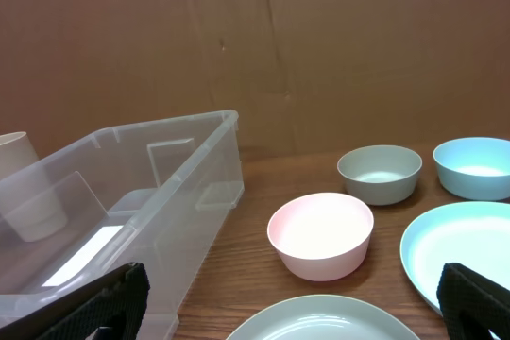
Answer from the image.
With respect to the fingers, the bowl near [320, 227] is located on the right.
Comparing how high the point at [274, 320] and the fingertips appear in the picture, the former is lower.
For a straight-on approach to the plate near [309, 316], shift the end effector 2 cm to the right and 17 cm down.
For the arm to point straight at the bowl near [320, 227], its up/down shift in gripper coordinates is 16 cm down.
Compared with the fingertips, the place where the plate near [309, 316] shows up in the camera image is lower.
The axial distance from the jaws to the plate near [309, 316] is 13 cm.
